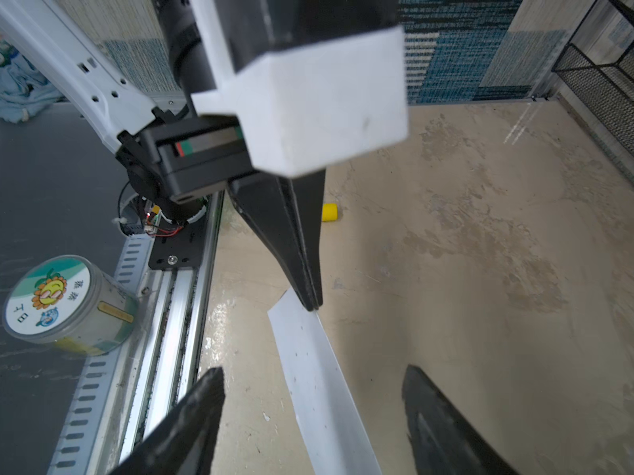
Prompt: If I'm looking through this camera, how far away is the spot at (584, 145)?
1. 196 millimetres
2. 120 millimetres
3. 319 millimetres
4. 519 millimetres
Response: 4

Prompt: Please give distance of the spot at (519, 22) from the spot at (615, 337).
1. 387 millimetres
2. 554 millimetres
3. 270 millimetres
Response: 2

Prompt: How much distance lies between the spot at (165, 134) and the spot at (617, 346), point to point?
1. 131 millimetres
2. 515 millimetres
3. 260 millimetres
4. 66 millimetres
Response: 2

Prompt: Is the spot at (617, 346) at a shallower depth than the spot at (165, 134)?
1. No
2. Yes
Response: 1

